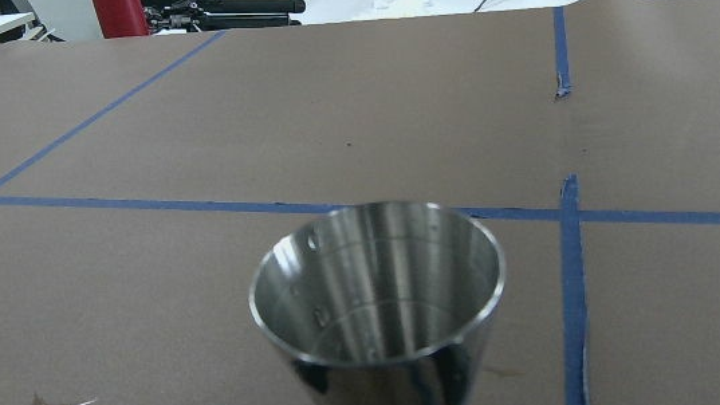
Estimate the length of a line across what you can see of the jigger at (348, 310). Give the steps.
Actual span ≈ 4.4 cm
Edges: (254, 282), (481, 351)
Span in pixels = sqrt((481 - 254)^2 + (351 - 282)^2) = 237 px
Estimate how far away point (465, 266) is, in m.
0.126
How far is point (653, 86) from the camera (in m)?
0.453
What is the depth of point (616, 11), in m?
0.622
